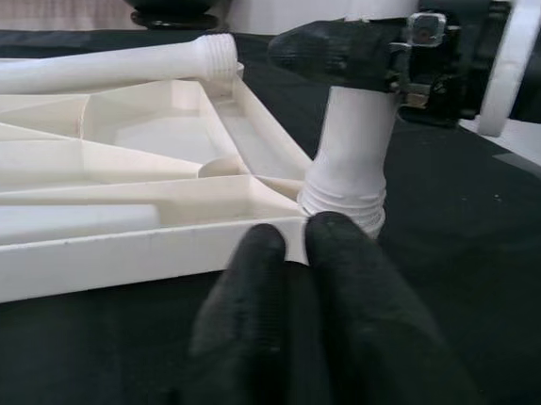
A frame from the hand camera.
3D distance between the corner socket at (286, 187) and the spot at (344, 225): 139 millimeters
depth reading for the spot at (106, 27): 1255 millimeters
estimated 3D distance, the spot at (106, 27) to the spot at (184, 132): 1149 millimeters
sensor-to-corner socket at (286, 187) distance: 227 millimeters
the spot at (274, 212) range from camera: 216 millimeters
